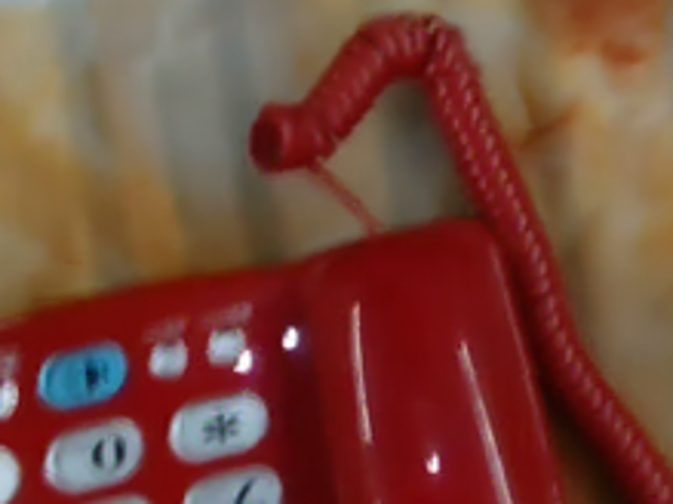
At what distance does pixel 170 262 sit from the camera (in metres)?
0.377

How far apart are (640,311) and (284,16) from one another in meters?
0.123

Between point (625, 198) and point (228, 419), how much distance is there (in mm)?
119

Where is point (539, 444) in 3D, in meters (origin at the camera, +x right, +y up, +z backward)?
(0.049, -0.047, -0.335)

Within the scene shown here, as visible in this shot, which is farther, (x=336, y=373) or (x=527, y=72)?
(x=527, y=72)

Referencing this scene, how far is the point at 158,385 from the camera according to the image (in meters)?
0.344

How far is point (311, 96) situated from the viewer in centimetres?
35.4

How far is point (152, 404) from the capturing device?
1.126ft

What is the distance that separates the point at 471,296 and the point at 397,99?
61 millimetres

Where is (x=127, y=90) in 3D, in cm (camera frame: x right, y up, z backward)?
(-5.5, 4.2, -38.0)

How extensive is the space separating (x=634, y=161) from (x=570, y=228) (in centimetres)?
2.5

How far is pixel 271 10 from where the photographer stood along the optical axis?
37.7cm

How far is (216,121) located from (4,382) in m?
0.087

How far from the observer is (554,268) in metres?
0.355

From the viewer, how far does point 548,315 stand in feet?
1.157

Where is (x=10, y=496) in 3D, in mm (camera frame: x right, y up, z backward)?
(-77, -59, -343)

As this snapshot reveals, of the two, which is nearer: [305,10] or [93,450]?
[93,450]

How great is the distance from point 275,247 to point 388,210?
1.25 inches

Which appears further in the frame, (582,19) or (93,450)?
(582,19)

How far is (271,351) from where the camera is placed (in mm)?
344

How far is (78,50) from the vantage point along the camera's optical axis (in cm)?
38.2
